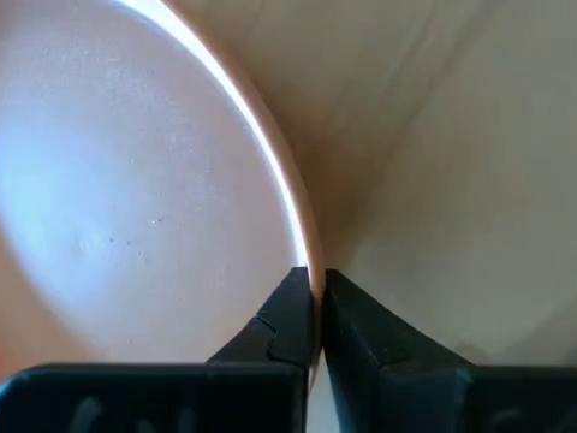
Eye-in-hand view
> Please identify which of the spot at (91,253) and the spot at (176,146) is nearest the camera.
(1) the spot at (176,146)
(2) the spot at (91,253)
1
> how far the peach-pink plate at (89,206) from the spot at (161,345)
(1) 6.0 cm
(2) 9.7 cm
1
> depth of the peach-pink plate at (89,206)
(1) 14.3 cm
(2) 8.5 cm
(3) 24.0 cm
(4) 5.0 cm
1
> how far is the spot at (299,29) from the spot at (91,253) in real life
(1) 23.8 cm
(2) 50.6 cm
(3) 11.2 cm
3
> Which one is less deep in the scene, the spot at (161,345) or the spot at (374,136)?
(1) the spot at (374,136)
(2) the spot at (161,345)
1
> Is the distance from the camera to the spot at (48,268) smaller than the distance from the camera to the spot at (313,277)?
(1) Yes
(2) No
2
